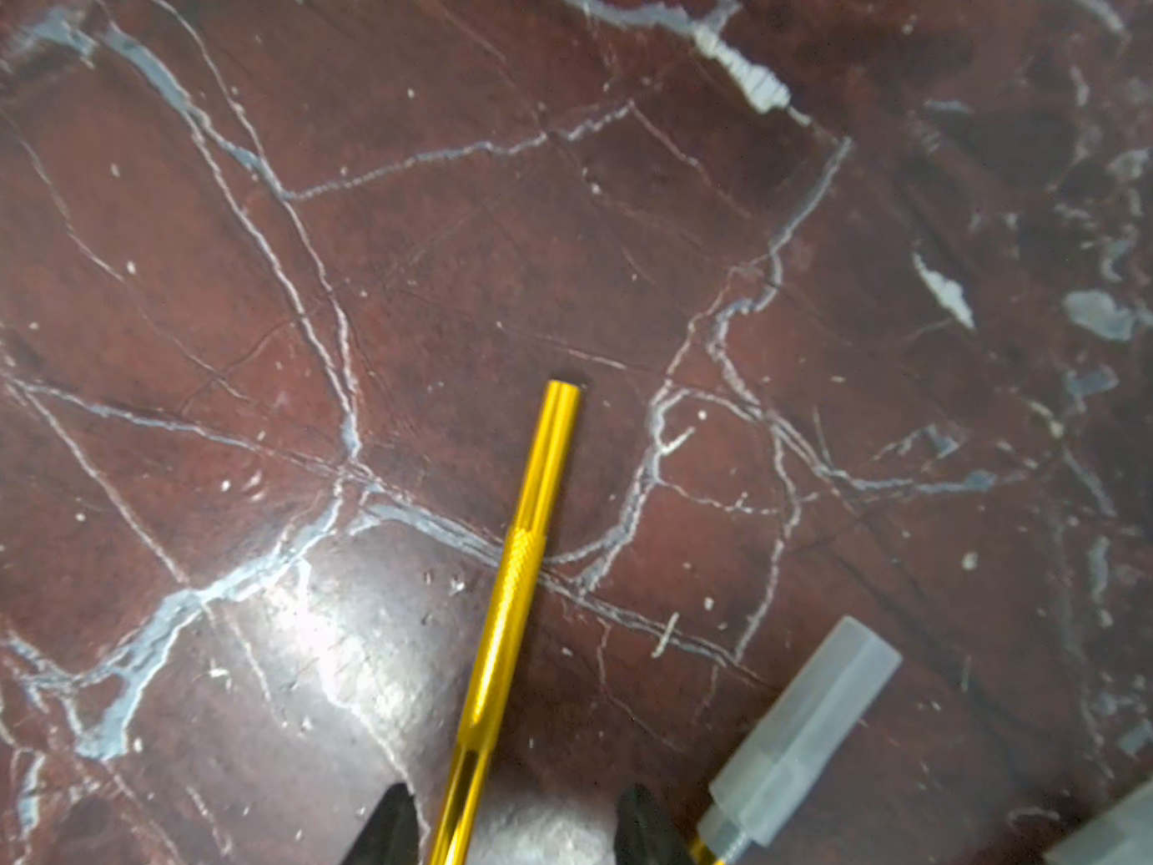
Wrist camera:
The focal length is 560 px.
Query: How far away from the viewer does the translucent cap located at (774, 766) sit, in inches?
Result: 3.9 in
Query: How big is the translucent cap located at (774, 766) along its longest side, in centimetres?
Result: 4.7 cm
